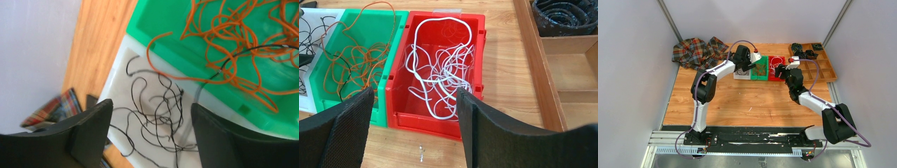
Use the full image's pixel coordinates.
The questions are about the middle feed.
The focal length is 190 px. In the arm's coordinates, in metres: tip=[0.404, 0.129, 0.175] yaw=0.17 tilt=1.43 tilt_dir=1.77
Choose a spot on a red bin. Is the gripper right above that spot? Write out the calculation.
Red bin: pixel (430, 118)
Going straight down, the gripper lands at: (433, 131)
Offset right in the image ≈ -0.002 m
Offset up in the image ≈ 0.013 m
Image right, in the arm's axes = (cos(yaw), sin(yaw)) = (cos(0.17), sin(0.17)) = (0.986, 0.169)
Image up, in the arm's axes = (-sin(yaw), cos(yaw)) = (-0.169, 0.986)
Move = offset right × image right + offset up × image up = -0.002 × (0.986, 0.169) + 0.013 × (-0.169, 0.986) = (-0.004, 0.012) m
Target = tip + move = (0.404, 0.129) + (-0.004, 0.012) = (0.400, 0.141) m
Distance to move = √((-0.004)² + 0.012²) = 0.013 m
Lined up (within 0.02 m)? 0.013 < 0.02, so yes
